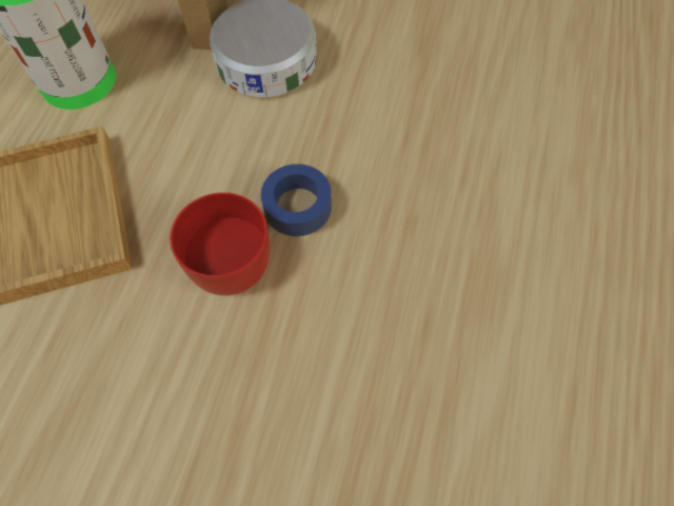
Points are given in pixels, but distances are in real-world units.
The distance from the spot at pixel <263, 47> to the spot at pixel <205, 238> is 6 inches.
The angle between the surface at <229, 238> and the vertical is 90°.
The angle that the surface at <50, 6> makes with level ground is 90°.
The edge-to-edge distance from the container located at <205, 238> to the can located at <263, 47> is 4 inches.
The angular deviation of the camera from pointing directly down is 27°.
